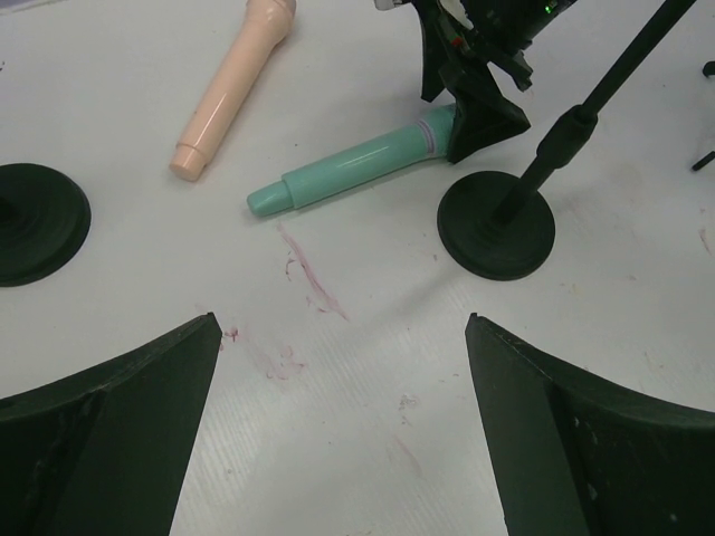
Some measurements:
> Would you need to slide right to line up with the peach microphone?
No.
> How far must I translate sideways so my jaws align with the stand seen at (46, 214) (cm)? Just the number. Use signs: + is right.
-25.2
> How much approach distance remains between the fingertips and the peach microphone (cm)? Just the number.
38.2
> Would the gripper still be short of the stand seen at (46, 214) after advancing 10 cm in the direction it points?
Yes.
